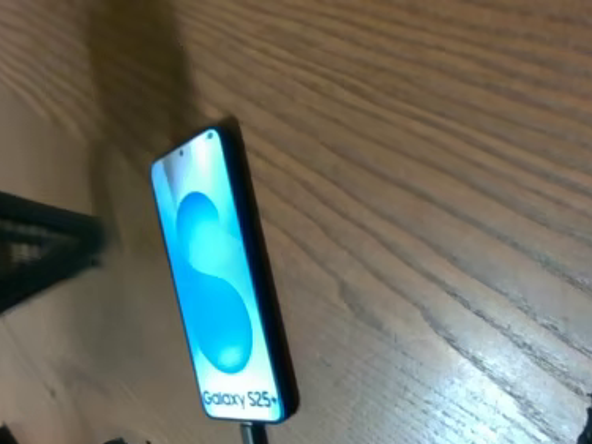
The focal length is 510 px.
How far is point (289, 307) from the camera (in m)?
0.257
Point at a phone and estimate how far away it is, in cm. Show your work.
Location: (206, 199)
Endpoints: (192, 138), (253, 420)
Apparent size = sqrt((253 - 192)^2 + (420 - 138)^2) = 289 px
True size ≈ 15.3 cm
Distance from the camera = focal length * true size / apparent size = 510 * 15.3 / 289 = 27.0 cm
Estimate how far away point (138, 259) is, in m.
0.341
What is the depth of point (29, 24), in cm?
38.8
